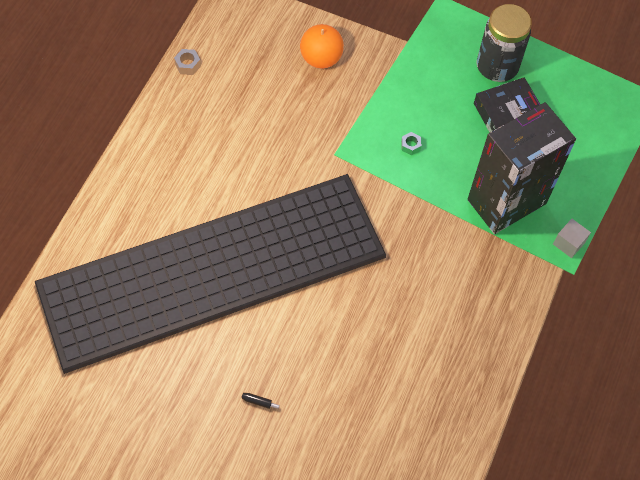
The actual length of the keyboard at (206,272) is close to 43 cm.
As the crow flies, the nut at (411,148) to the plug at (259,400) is 41 cm.
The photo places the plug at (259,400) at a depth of 130 cm.
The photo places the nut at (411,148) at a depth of 146 cm.
